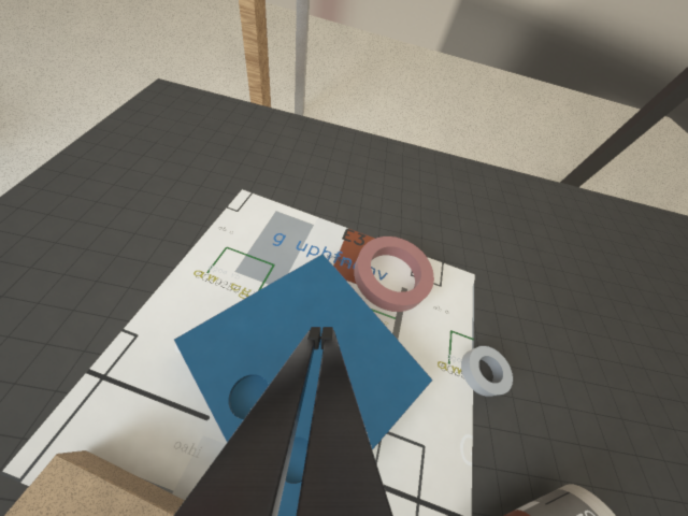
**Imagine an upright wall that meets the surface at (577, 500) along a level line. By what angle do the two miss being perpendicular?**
about 60 degrees

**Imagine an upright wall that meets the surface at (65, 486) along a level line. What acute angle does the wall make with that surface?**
about 90 degrees

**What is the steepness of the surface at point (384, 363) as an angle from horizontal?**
about 0 degrees

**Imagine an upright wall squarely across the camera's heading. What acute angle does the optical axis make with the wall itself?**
about 35 degrees

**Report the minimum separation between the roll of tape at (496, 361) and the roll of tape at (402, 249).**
about 86 mm

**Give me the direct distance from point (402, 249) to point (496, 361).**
about 190 mm

